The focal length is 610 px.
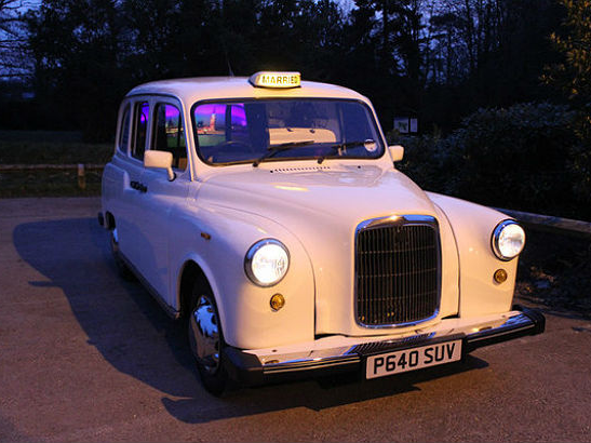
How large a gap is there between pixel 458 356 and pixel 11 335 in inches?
139

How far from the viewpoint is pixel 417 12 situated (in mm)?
45124

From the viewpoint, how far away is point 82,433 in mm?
3340

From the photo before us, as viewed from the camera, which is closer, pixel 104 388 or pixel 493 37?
pixel 104 388

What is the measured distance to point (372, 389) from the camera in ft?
12.8

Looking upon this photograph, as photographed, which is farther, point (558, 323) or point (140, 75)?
point (140, 75)

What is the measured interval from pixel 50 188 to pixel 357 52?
110ft

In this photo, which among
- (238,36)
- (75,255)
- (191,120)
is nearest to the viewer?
(191,120)

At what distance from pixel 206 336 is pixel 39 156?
950 inches

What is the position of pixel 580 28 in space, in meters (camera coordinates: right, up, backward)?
(2.89, 1.95, -6.13)

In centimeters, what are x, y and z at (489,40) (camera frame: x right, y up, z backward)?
(1343, 1250, -4184)

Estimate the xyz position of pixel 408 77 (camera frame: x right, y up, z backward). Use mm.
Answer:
(8329, 10590, -44535)

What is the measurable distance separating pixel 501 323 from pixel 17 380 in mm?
3151

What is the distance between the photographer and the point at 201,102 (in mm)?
4603

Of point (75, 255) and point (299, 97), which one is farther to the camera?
point (75, 255)

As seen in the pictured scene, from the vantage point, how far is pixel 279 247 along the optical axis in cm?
327

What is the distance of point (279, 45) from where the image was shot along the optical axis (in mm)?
33226

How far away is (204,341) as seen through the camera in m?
3.74

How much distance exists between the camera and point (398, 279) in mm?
3494

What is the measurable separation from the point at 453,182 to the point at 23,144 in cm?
2297

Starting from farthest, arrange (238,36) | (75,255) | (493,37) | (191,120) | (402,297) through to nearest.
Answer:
(493,37), (238,36), (75,255), (191,120), (402,297)

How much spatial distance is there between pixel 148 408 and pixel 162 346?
3.51 feet

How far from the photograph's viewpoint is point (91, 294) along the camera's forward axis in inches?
241
